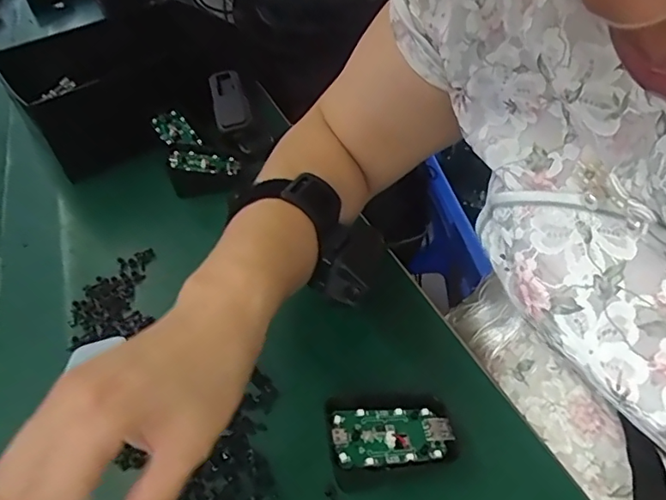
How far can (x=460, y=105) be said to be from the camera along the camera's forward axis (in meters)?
0.274

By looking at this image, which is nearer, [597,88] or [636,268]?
[597,88]

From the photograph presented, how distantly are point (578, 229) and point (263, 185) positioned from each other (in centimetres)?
18.6

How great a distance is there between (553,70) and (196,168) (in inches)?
14.13

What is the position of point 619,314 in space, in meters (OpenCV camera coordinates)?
(0.119, 0.027, 0.210)

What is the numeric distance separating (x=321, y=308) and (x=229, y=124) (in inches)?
9.80

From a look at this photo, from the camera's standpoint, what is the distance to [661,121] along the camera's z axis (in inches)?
6.55

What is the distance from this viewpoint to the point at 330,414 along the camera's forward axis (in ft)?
0.930

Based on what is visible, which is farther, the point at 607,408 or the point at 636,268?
the point at 607,408

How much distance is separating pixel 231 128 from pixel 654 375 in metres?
0.427

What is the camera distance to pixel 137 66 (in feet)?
1.802

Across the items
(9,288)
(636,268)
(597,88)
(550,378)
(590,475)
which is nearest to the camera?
(597,88)

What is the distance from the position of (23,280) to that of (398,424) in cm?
36.3

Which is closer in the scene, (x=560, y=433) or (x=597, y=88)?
(x=597, y=88)

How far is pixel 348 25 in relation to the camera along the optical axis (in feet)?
2.606

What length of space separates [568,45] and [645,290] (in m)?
0.104

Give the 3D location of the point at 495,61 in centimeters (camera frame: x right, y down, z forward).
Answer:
(7.8, -9.0, 24.5)

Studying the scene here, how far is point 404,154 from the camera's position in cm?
36.0

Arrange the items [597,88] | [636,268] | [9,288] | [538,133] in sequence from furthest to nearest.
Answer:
[9,288] → [538,133] → [636,268] → [597,88]

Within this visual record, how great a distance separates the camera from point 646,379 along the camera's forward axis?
194 millimetres

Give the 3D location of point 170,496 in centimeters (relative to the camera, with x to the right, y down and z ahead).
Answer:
(-6.8, 10.4, 22.5)

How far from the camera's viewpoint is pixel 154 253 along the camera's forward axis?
0.454 metres

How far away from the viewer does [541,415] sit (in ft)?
1.004
